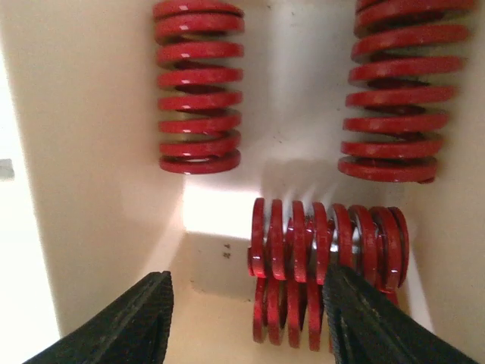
claw tip to the large red spring at (389, 26) distance	0.09 m
